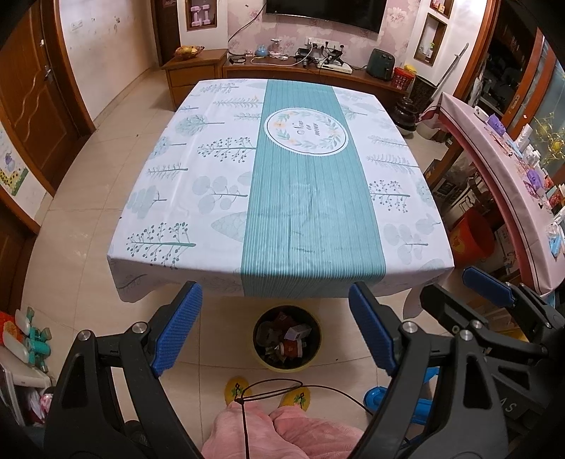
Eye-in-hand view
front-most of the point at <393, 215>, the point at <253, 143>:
point at <393, 215>
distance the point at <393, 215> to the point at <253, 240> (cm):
26.5
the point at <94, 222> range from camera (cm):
101.5
